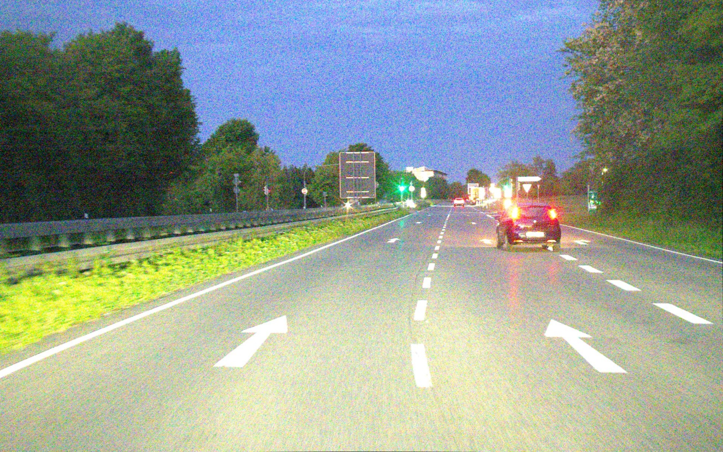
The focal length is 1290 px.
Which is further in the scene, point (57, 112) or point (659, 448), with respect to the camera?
point (57, 112)

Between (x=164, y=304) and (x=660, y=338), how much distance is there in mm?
6942

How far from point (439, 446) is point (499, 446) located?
38 cm

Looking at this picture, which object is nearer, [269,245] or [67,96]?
[269,245]

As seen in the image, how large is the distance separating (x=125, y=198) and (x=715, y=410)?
67693mm

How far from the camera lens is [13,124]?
57592 millimetres

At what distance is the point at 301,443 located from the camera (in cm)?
813

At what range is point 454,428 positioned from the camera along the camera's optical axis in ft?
28.7

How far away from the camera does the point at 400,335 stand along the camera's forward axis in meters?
14.6

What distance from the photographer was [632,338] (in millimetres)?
14577

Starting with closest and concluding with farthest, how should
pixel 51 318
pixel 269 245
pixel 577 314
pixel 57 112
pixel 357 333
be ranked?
pixel 51 318 → pixel 357 333 → pixel 577 314 → pixel 269 245 → pixel 57 112

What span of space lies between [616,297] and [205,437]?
1325cm

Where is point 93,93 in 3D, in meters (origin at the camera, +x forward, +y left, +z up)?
(64.96, 13.36, 6.38)

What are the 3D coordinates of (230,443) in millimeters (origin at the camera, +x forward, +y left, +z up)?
(8047, 803, -1374)

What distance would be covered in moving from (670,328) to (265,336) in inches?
197

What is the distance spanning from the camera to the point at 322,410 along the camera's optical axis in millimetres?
9348

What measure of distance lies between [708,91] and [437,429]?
143 ft

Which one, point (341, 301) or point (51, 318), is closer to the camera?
point (51, 318)

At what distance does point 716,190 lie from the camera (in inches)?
2390

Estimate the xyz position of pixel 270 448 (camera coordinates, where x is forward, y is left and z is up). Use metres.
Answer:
(7.97, 0.55, -1.39)

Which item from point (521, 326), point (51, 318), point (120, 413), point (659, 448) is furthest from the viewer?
point (521, 326)

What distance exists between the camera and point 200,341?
1361cm

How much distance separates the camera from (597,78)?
73042 mm
